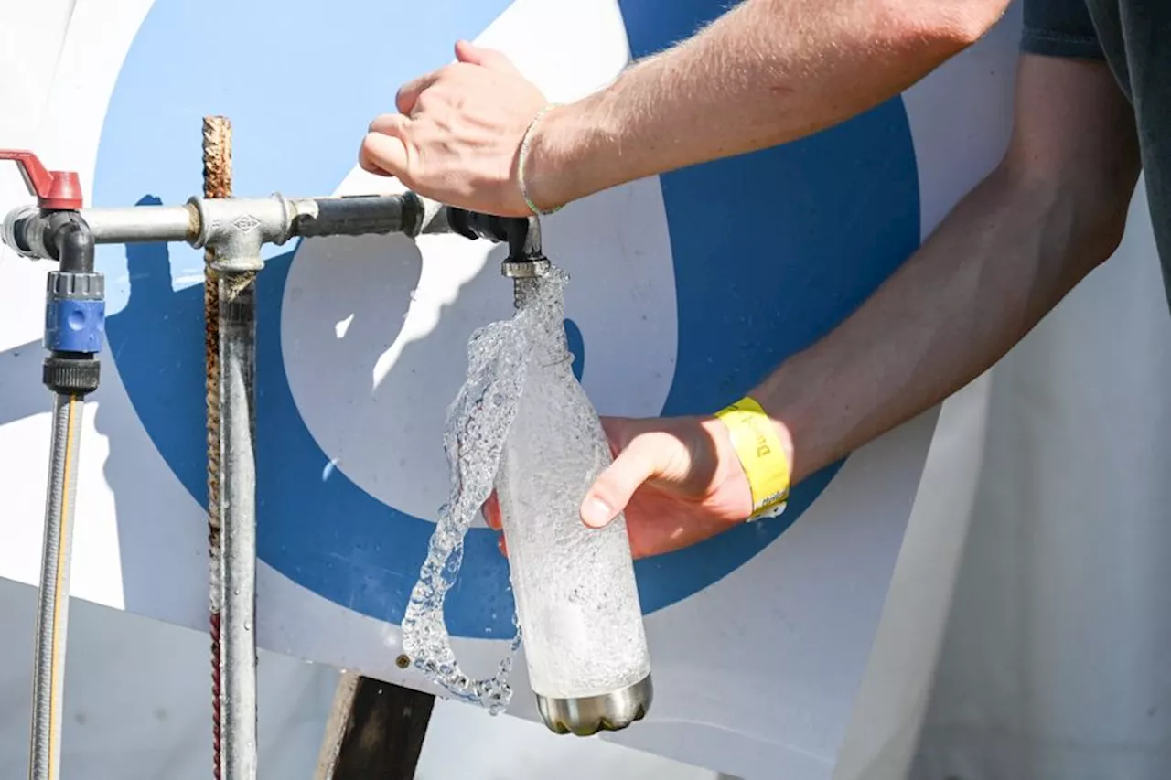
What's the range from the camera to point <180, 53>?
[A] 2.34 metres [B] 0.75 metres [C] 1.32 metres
[C]
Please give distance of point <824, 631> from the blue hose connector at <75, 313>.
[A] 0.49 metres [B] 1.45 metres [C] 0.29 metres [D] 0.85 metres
[A]
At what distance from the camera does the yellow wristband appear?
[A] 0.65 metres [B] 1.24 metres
[B]
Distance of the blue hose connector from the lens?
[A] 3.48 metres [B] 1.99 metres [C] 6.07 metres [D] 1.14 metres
[D]
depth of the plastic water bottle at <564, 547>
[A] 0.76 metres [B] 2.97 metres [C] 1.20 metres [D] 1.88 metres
[C]
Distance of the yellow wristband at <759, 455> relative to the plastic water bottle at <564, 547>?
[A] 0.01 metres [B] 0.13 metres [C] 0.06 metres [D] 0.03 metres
[B]
